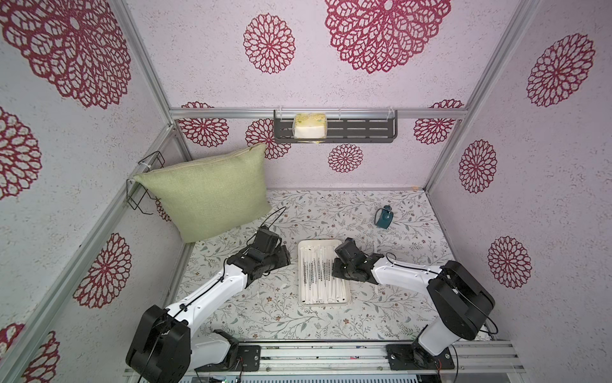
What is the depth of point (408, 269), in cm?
55.9
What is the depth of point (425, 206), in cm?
117.0
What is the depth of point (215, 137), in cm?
105.0
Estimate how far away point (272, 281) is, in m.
0.929
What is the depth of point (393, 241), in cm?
104.3
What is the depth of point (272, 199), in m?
1.208
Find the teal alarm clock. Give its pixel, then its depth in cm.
(386, 214), 102.3 cm
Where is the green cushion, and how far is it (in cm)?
(227, 190), 83.4 cm
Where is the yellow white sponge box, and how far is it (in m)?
(310, 128), 0.921 m
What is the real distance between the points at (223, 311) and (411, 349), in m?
0.629
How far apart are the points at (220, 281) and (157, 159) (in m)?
0.583
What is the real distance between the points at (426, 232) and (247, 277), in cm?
84.9
